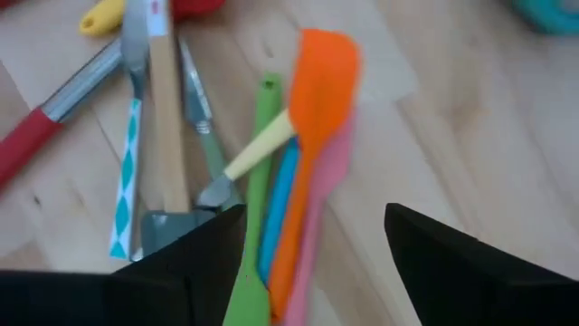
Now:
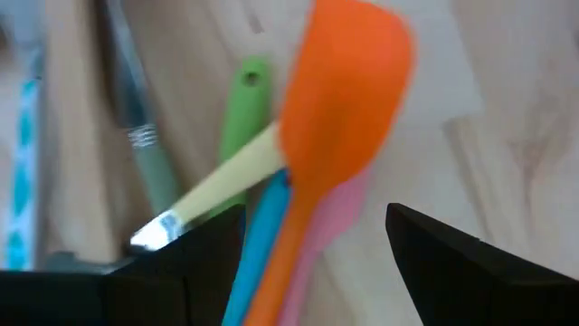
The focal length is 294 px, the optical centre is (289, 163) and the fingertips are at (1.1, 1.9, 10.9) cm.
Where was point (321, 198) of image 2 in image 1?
[319, 150]
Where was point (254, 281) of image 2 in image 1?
[279, 224]
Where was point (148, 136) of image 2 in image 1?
[207, 126]
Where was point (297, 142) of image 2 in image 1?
[300, 117]
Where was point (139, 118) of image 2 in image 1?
[201, 114]
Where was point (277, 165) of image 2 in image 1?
[290, 132]
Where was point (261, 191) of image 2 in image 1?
[282, 154]
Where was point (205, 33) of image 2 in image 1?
[238, 61]
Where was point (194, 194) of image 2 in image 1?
[238, 160]
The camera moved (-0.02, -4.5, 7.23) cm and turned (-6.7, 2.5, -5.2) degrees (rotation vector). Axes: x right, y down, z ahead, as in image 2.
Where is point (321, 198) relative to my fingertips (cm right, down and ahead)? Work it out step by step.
Same point in image 1: (319, 150)
Lens distortion: small
With the camera's turn undone = (319, 150) rotated by (6.7, -2.5, 5.2) degrees = (309, 118)
Shift in y = 118 − 198 = -80 px
Pixels from centre = 118 − 163 = -45 px
Depth = (focal length × move down − pixels from centre × move ahead) / shift = (294 × (-4.5) − (-45) × 7.23) / (-80) = (-1323 − (-325.35)) / (-80) = -997.65 / (-80) = 12.5 cm
Right of the camera = (x − centre x) × depth / focal length = (321 − 289) × 12.5 / 294 = 1.4 cm
Down from the camera = (y − centre y) × depth / focal length = (198 − 163) × 12.5 / 294 = 1.5 cm
From the fingertips = (right, down, depth) − fingertips = (1.4, 1.5, 12.5) − (1.1, 1.9, 10.9) = (0.3, -0.4, 1.6) cm
Would the fingertips close on that exact spot? no
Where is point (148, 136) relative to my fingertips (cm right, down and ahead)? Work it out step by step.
Same point in image 1: (207, 126)
Lens distortion: small
With the camera's turn undone = (207, 126) rotated by (6.7, -2.5, 5.2) degrees = (196, 81)
Shift in y = 81 − 136 = -55 px
Pixels from centre = 81 − 163 = -82 px
Depth = (focal length × move down − pixels from centre × move ahead) / shift = (294 × (-4.5) − (-82) × 7.23) / (-55) = (-1323 − (-592.86)) / (-55) = -730.14 / (-55) = 13.3 cm
Right of the camera = (x − centre x) × depth / focal length = (148 − 289) × 13.3 / 294 = -6.4 cm
Down from the camera = (y − centre y) × depth / focal length = (136 − 163) × 13.3 / 294 = -1.2 cm
From the fingertips = (right, down, depth) − fingertips = (-6.4, -1.2, 13.3) − (1.1, 1.9, 10.9) = (-7.5, -3.1, 2.4) cm
Would the fingertips close on that exact spot? no
